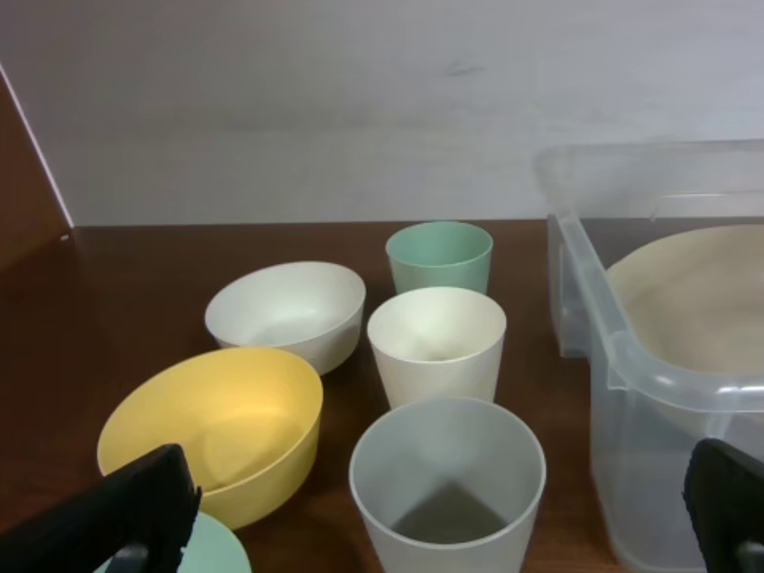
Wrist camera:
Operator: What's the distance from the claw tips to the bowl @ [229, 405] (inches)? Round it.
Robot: 11 inches.
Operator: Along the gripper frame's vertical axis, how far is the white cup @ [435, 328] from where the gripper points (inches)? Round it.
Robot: You'd move 4 inches down.
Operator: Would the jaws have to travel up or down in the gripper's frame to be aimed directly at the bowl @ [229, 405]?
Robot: Go down.
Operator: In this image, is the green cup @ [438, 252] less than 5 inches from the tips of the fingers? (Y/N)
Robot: N
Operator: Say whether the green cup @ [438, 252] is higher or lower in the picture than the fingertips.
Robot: In the picture, the green cup @ [438, 252] appears higher than the fingertips.
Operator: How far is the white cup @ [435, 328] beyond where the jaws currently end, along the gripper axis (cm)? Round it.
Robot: Something like 22 centimetres.
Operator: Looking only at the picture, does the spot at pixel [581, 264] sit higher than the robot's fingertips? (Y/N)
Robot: Y.
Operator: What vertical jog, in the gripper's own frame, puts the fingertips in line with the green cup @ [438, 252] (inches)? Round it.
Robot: It's 3 inches down.
